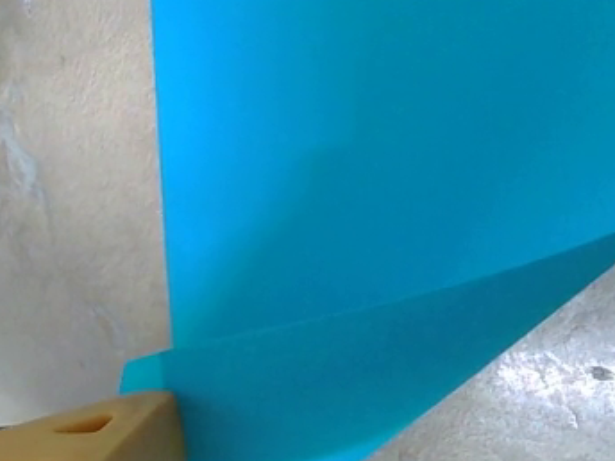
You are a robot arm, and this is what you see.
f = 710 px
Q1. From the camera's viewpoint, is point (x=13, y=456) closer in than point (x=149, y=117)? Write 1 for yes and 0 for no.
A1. 1

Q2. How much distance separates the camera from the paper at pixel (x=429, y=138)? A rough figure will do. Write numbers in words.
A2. nine centimetres

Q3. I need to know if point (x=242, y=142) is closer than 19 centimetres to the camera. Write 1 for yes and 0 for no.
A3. 1

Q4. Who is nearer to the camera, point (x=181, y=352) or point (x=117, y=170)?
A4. point (x=181, y=352)

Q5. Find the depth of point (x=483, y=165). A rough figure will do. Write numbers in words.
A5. nine centimetres

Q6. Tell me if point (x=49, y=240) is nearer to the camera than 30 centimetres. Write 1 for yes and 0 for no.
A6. 1

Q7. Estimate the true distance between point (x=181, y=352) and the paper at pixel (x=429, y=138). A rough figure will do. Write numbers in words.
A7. four centimetres

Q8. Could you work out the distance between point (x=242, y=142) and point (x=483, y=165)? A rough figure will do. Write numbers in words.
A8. four centimetres

